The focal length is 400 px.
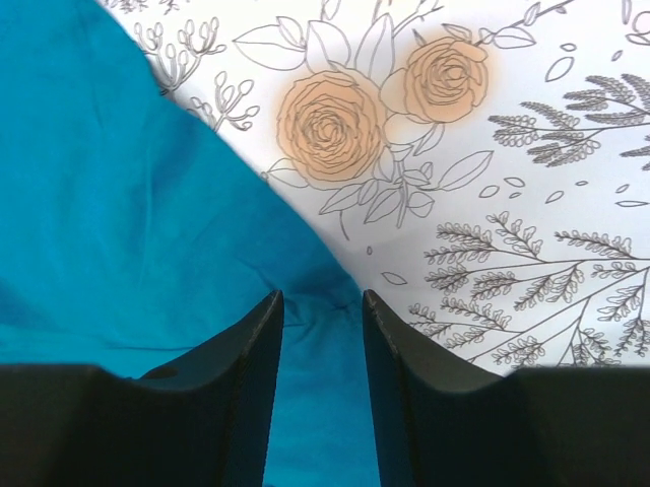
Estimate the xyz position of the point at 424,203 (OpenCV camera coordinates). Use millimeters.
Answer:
(36, -16, 144)

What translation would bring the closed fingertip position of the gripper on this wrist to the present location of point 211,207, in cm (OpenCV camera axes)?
(-4.4, -3.5, 1.0)

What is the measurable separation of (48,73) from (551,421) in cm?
19.1

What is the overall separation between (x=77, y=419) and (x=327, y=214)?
0.123m

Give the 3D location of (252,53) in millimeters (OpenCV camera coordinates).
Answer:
(-25, -68, 137)

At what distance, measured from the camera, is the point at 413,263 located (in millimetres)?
152

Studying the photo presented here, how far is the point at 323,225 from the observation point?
0.154m

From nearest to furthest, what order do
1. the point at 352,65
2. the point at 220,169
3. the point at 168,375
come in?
the point at 168,375 → the point at 352,65 → the point at 220,169

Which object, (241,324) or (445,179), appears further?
(445,179)

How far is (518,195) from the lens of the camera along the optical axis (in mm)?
137

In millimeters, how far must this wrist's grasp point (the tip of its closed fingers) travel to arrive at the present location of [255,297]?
35

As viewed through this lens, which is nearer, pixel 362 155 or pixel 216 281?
pixel 362 155

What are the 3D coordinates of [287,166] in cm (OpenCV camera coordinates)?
(-1.4, -3.0, 14.9)

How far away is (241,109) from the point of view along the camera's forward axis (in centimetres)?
14.5

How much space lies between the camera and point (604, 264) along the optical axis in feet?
0.457

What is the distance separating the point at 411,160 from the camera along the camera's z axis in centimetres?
14.0

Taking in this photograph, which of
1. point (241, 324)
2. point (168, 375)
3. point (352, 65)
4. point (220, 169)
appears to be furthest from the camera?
point (220, 169)

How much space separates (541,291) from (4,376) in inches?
6.14

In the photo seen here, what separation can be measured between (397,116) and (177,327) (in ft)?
0.434

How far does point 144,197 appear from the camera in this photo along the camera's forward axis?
0.163 meters

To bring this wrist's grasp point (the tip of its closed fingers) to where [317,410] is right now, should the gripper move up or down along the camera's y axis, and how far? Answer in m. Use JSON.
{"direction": "down", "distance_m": 0.056}

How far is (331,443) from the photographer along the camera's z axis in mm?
188

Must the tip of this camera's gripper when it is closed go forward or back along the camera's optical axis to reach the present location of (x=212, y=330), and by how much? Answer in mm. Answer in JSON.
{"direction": "forward", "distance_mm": 31}

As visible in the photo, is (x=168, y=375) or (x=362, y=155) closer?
(x=168, y=375)

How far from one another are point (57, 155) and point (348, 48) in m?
0.126

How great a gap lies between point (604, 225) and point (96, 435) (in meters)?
0.155

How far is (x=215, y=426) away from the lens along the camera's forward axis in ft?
0.208
